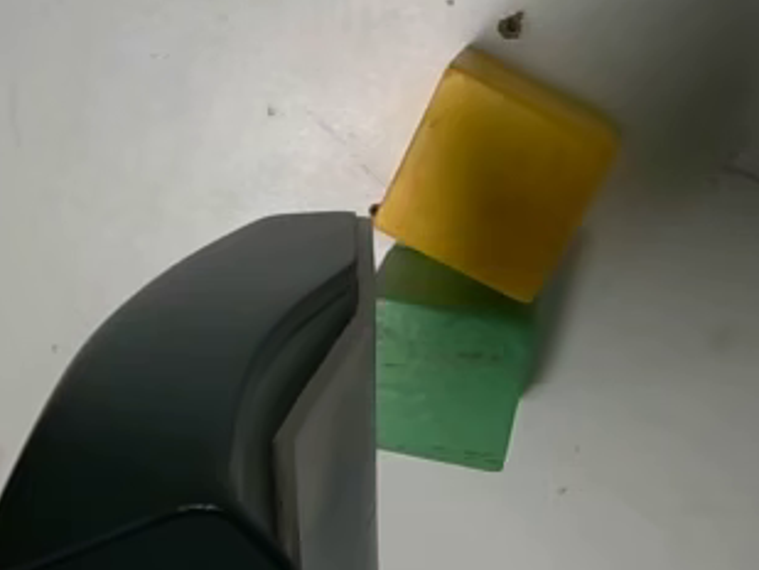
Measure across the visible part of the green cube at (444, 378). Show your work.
Actual size ≈ 4.5 cm
Edges: (429, 457), (465, 279)
Size in pixels = √((465 − 429)² + (457 − 279)²) = 182 px
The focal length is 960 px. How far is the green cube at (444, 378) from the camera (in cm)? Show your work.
Depth = focal length × actual size / size in pixels = 960 × 4.5 / 182 = 23.7 cm
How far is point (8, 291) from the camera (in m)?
0.289
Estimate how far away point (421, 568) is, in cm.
29.5
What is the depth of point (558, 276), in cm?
25.5
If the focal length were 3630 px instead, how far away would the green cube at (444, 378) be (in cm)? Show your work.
Depth = focal length × actual size / size in pixels = 3630 × 4.5 / 182 = 89.8 cm
